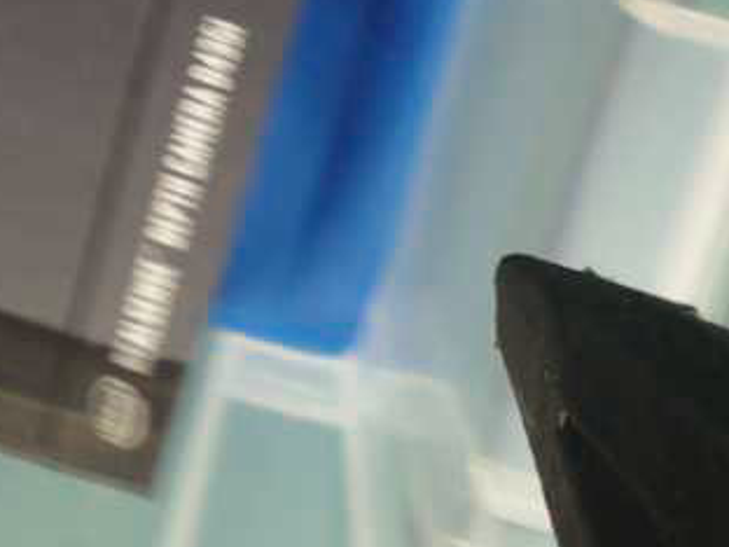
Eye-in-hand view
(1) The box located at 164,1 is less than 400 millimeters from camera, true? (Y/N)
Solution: Y
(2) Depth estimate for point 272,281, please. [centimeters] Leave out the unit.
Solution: 34.7
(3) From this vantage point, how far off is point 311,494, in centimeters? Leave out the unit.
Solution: 38.9
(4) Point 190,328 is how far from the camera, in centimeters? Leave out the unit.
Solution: 25.0
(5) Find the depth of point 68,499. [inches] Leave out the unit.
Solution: 15.5
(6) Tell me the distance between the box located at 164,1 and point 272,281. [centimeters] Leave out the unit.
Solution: 12.3
